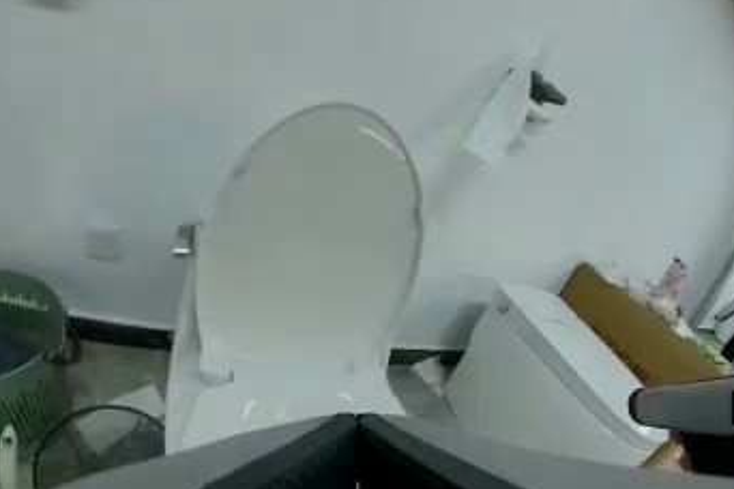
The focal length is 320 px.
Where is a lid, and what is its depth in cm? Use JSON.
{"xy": [307, 249], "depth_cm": 49.5}
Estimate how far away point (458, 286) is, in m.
1.175
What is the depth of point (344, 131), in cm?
45.8
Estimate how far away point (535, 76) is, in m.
0.740
